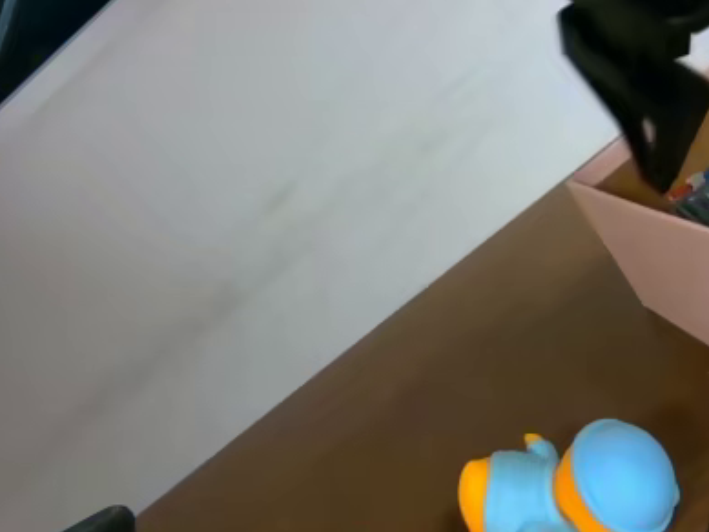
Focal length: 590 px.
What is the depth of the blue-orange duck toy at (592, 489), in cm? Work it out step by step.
Real span ≈ 10.1 cm
Edges: (464, 517), (673, 473)
Span in pixels = √((673 − 464)² + (517 − 473)²) = 214 px
Distance = focal length × real span / span in pixels = 590 × 10.1 / 214 = 27.8 cm
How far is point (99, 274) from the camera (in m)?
0.580
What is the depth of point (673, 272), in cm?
27.9
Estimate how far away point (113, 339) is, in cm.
60.7
